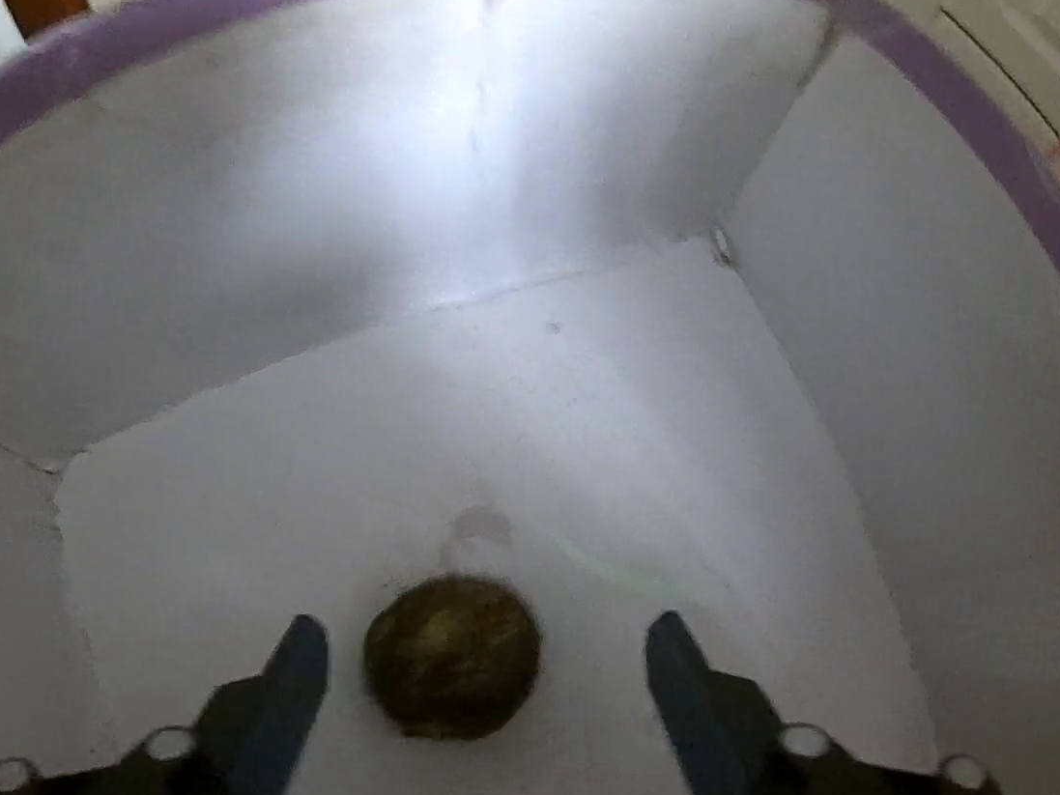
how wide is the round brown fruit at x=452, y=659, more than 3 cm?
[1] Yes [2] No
[1]
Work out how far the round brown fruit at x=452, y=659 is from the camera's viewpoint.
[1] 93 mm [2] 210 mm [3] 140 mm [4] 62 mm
[3]
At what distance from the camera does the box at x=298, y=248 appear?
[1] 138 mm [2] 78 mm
[1]
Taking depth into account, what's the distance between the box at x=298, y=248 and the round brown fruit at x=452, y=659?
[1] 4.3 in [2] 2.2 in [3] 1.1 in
[1]
